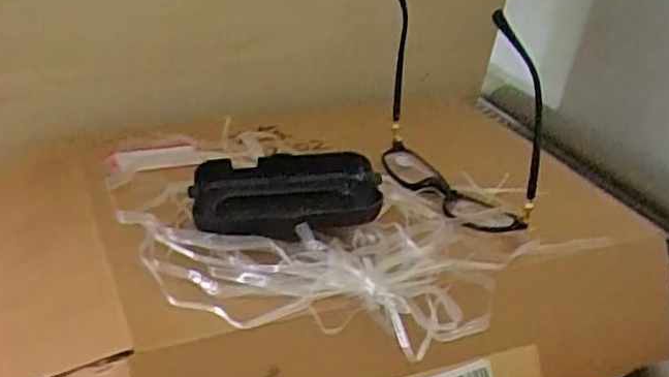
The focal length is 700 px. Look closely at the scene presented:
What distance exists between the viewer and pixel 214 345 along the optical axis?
0.343 meters

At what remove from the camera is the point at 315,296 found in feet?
1.188

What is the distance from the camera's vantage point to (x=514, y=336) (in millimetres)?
414

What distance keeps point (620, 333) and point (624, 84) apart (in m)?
0.376

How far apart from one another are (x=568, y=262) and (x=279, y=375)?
0.649ft

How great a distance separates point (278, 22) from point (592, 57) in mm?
347

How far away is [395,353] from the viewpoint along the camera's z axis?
377 millimetres

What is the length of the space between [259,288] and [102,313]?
8.0 centimetres

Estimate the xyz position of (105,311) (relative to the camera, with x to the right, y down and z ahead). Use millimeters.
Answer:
(-116, 63, 357)

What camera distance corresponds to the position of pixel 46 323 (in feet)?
1.202

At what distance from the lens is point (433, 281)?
0.385 metres

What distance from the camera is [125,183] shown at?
45.2 centimetres

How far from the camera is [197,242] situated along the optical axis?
0.384m

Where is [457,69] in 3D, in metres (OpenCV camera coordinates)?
(0.131, -0.126, 0.740)

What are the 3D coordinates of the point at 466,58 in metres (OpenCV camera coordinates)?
(0.141, -0.139, 0.748)

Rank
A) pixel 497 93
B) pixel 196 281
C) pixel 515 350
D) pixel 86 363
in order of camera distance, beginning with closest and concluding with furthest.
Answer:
pixel 86 363 < pixel 196 281 < pixel 515 350 < pixel 497 93

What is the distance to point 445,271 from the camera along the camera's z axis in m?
0.387

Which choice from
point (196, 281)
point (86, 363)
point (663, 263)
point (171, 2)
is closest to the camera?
point (86, 363)

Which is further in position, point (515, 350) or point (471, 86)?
point (471, 86)

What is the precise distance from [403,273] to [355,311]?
0.116 ft

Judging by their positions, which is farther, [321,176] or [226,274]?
[321,176]

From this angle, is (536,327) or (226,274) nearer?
(226,274)

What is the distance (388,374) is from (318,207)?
110mm
